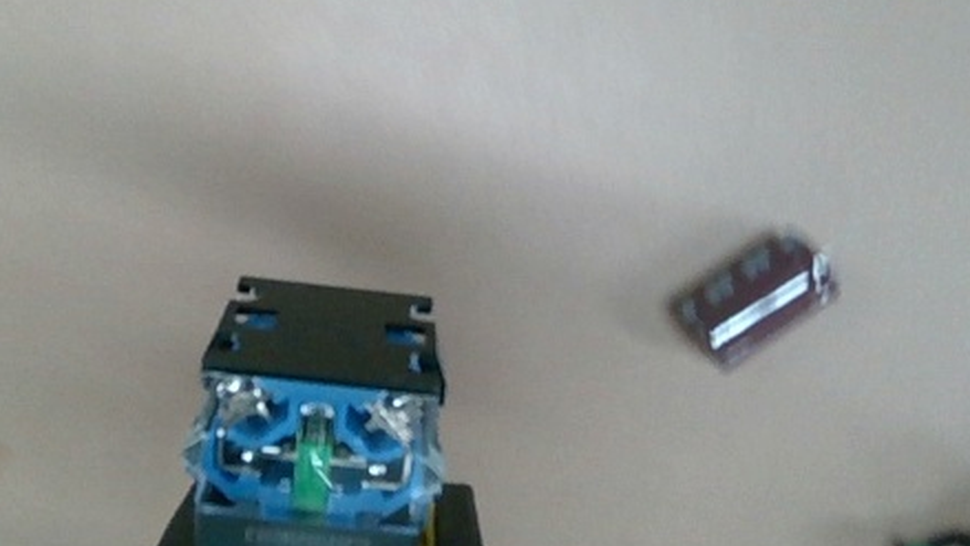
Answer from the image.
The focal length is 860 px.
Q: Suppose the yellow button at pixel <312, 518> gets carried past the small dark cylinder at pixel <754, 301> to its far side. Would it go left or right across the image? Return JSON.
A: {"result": "right"}
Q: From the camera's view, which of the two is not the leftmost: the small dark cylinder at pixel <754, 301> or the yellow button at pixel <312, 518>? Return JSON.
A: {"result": "the small dark cylinder"}
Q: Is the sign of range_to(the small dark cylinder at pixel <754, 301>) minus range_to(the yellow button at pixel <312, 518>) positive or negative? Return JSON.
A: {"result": "positive"}
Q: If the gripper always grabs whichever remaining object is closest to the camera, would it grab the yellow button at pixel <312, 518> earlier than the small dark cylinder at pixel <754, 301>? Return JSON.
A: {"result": "yes"}
